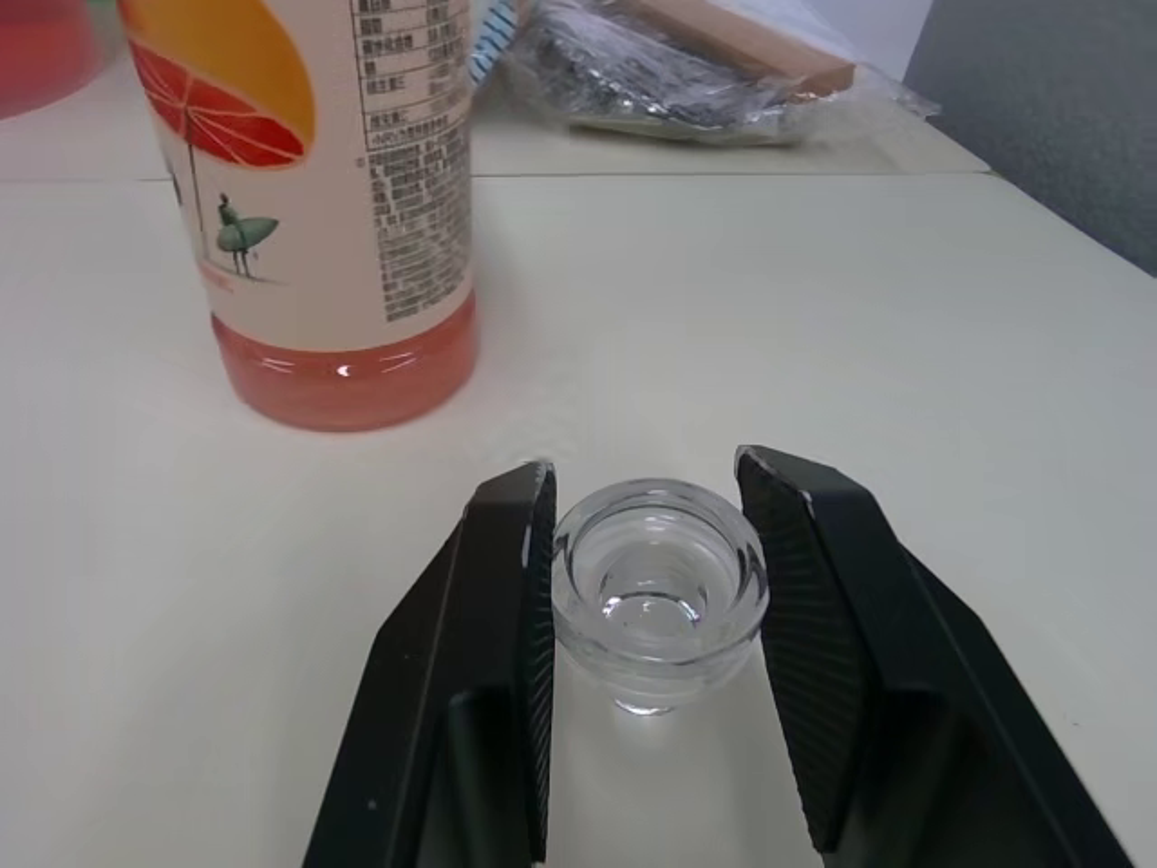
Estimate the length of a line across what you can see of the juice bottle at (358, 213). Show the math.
Physical size ~ 5.6 cm
Edges: (186, 217), (470, 211)
Size in pixels = sqrt((470 - 186)**2 + (217 - 211)**2) = 284 px
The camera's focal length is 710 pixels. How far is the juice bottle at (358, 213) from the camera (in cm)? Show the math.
Distance = focal length * physical size / size in pixels = 710 * 5.6 / 284 = 14.0 cm
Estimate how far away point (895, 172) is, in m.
0.32
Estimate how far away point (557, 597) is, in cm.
8.4
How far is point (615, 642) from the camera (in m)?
0.08
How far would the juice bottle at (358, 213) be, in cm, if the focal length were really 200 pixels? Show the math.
Distance = focal length * physical size / size in pixels = 200 * 5.6 / 284 = 3.9 cm
